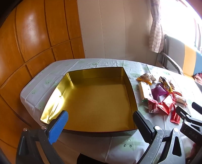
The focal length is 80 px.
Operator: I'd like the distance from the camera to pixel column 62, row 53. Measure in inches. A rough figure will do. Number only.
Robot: 35
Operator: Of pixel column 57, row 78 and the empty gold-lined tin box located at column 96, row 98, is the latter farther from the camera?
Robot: nope
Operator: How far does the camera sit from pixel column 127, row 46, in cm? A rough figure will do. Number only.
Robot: 113
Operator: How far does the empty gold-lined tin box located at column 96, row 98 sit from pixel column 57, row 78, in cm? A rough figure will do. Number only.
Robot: 30
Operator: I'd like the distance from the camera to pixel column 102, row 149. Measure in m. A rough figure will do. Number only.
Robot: 0.15
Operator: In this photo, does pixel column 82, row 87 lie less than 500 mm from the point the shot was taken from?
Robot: yep
